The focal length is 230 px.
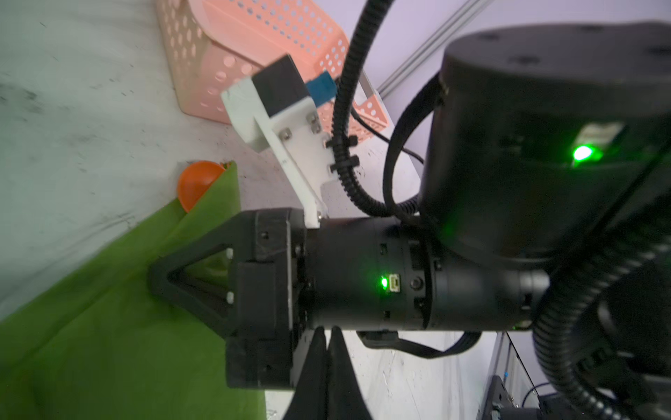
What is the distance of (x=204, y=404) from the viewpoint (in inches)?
5.45

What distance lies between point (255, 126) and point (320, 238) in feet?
0.224

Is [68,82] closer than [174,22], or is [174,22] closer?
[68,82]

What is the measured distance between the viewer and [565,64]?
0.055 meters

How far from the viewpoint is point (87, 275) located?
0.129 meters

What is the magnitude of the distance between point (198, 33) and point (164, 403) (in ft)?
0.729

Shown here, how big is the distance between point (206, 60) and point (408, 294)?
0.658 feet

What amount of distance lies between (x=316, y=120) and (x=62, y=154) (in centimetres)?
15.9

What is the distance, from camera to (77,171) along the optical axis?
14.7 cm

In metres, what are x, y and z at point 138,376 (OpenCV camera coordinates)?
(-0.101, 0.084, 0.125)

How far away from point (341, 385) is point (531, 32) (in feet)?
0.376

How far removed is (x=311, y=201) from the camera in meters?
0.115

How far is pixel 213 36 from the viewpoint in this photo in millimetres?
161

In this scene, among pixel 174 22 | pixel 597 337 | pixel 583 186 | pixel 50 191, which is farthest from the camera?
pixel 174 22

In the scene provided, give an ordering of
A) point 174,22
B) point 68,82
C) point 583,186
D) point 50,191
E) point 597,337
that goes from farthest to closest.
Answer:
1. point 174,22
2. point 68,82
3. point 50,191
4. point 597,337
5. point 583,186

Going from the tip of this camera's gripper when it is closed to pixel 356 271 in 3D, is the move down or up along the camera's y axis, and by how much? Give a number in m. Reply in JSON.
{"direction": "up", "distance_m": 0.023}

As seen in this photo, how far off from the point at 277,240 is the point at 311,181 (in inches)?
2.11

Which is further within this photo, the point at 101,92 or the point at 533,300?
the point at 101,92

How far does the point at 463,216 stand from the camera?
81mm

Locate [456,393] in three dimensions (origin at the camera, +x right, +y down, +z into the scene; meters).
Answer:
(0.179, 0.245, 0.332)

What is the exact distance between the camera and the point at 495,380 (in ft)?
1.397

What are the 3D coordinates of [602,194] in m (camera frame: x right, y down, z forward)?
(0.073, -0.003, 0.063)

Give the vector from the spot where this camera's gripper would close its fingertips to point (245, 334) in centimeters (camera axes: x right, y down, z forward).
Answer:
(-3.0, -0.7, -0.6)

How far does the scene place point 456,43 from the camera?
0.076 meters

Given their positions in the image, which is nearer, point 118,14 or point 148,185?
point 148,185

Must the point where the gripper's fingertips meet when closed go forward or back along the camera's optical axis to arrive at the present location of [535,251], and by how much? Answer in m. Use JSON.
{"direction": "back", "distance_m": 0.018}

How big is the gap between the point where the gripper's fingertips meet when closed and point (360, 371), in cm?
17.3
